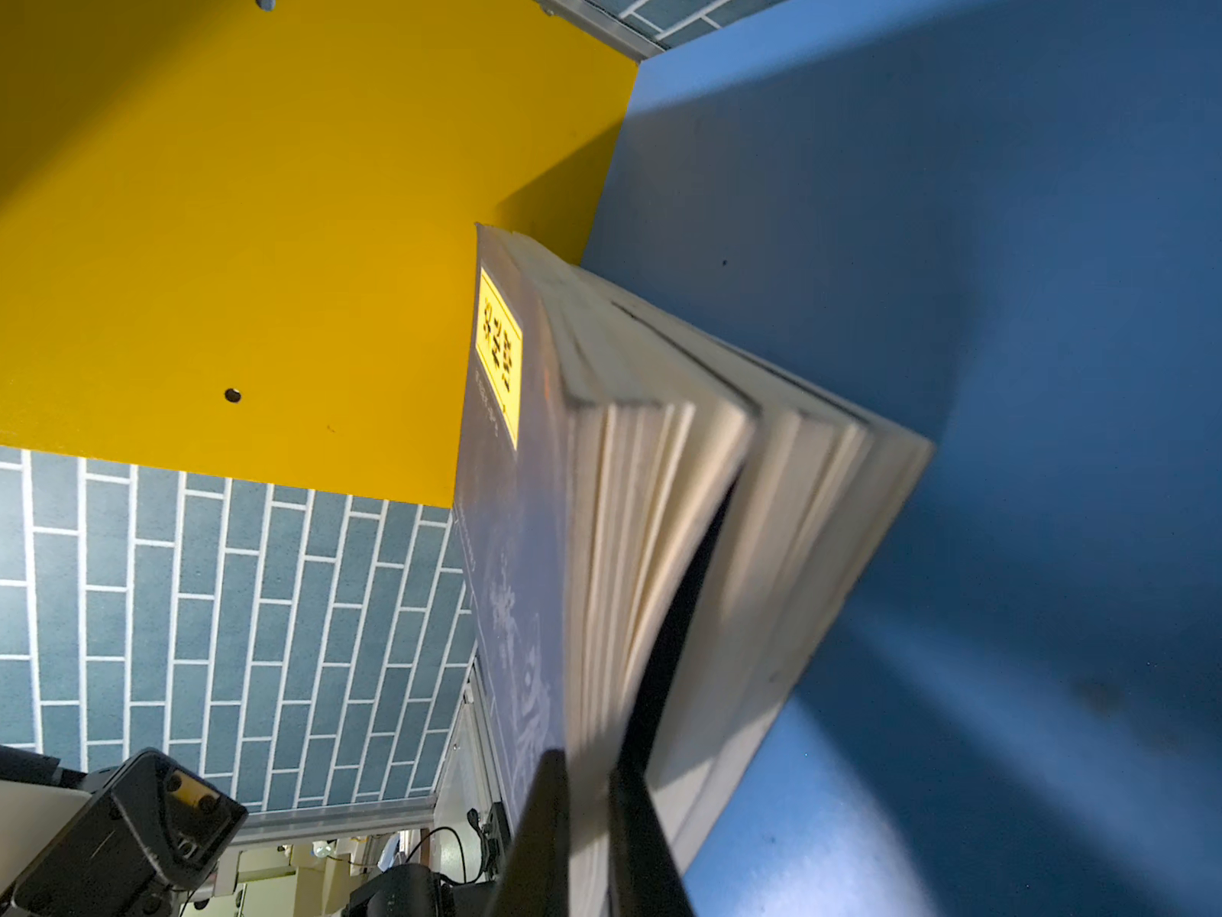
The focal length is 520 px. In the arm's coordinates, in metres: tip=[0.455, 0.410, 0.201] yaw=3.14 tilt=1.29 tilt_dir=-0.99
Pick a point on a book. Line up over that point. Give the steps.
Book: at (632, 431)
Going straight down, the gripper lands at: (691, 772)
Gap right in the image ≈ 0.048 m (measured in the arm's xy plane; from this camera angle, the point appears left of the landing spot)
Gap up in the image ≈ 0.038 m
Image right, in the arm's axes = (cos(yaw), sin(yaw)) = (cos(3.14), sin(3.14)) = (-1.000, 0.002)
Image up, in the arm's axes = (-sin(yaw), cos(yaw)) = (-0.002, -1.000)
Move = gap right · image right + gap up · image up = 0.048 · (-1.000, 0.002) + 0.038 · (-0.002, -1.000) = (-0.048, -0.038) m
New position = tip + move = (0.455, 0.410) + (-0.048, -0.038) = (0.407, 0.372) m
Distance to move = √((-0.048)² + (-0.038)²) = 0.061 m
Lined up before the move (within 0.02 m)? 0.061 ≥ 0.02, so no
